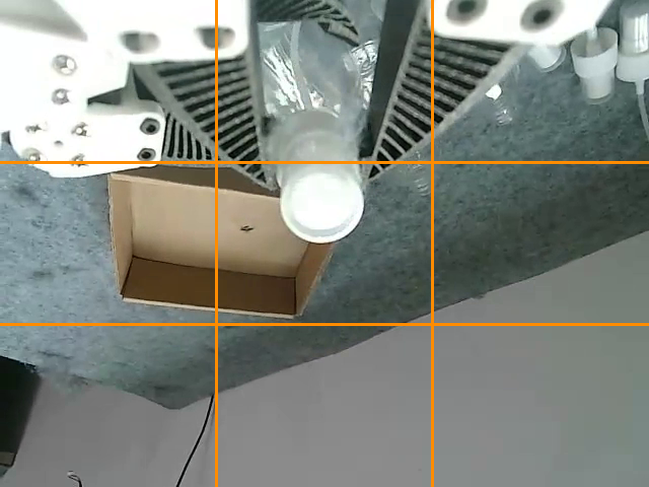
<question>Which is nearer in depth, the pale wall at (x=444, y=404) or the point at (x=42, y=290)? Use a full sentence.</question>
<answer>Of the pale wall at (x=444, y=404) and the point at (x=42, y=290), the lower depth value goes to the point at (x=42, y=290).</answer>
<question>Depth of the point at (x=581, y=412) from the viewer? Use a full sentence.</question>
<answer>The distance from the camera to the point at (x=581, y=412) comes out to 15.3 inches.</answer>
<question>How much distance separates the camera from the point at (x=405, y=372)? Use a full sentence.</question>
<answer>In this image, the depth of the point at (x=405, y=372) is roughly 20.7 inches.</answer>
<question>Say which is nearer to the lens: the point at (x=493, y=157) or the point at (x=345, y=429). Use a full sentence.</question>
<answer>Depth-wise, of the point at (x=493, y=157) and the point at (x=345, y=429), the nearer is the point at (x=493, y=157).</answer>
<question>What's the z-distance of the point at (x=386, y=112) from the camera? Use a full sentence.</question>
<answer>Along the camera's viewing axis, the point at (x=386, y=112) is 4.0 inches out.</answer>
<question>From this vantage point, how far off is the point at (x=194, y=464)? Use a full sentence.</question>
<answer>The depth of the point at (x=194, y=464) is 26.5 inches.</answer>
